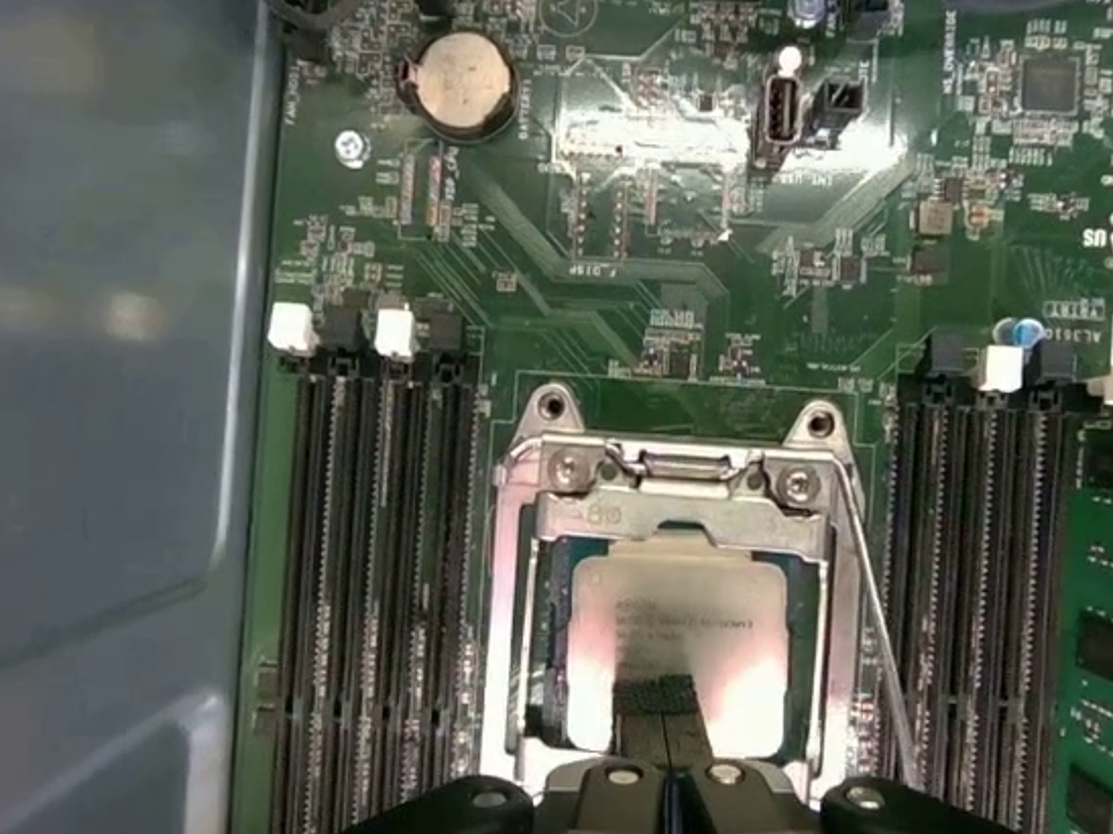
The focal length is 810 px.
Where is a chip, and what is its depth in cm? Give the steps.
Position in the image: (1050, 78)
Opposite edges: (1022, 85), (1077, 85)
Apparent size = 1077 − 1022 = 55 px
Real size ≈ 1.1 cm
Distance from the camera = focal length × real size ÷ apparent size = 810 × 1.1 ÷ 55 = 16.2 cm
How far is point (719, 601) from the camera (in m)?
0.159
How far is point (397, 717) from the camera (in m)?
0.167
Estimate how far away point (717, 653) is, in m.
0.159
